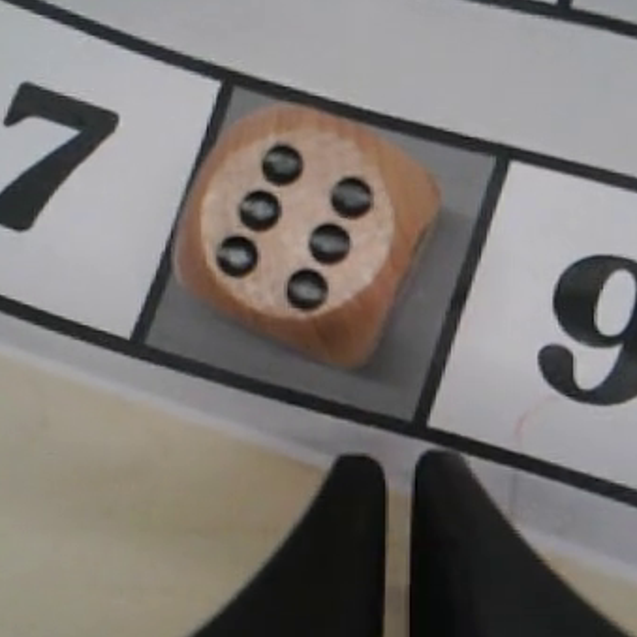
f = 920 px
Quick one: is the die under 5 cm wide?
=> Yep.
